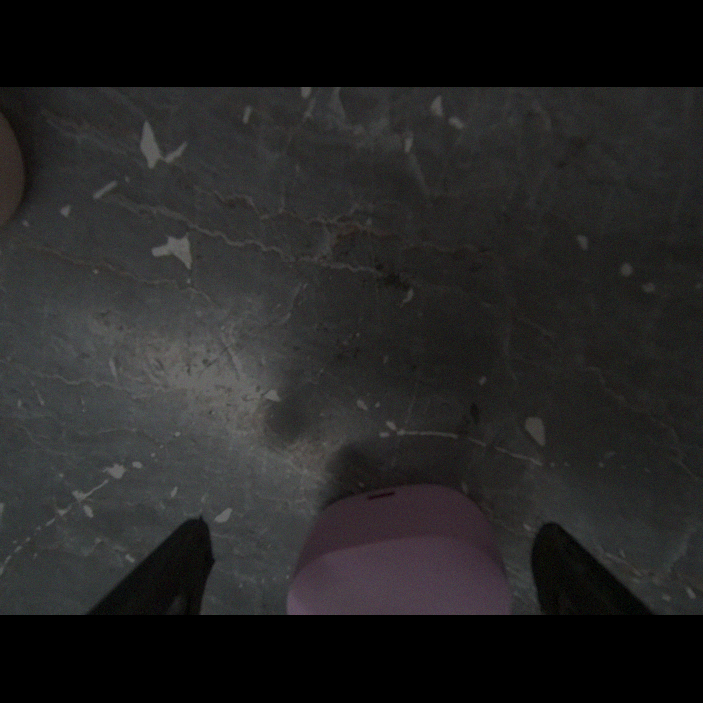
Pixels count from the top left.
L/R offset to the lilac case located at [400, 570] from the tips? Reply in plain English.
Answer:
It comes to 0.8 cm to the right.
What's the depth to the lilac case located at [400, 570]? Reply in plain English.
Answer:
About 9.4 cm from the camera.
